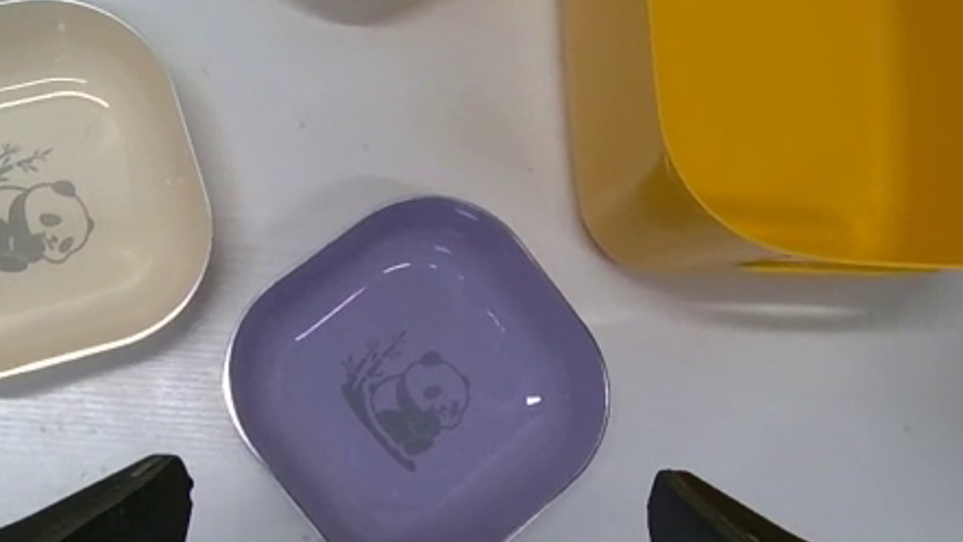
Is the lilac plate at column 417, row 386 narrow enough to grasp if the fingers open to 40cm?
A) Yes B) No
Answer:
A
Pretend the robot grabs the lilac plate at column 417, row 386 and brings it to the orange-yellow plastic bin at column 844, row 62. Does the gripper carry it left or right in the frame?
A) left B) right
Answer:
B
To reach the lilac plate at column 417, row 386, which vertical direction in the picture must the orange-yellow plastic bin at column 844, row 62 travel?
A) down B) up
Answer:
A
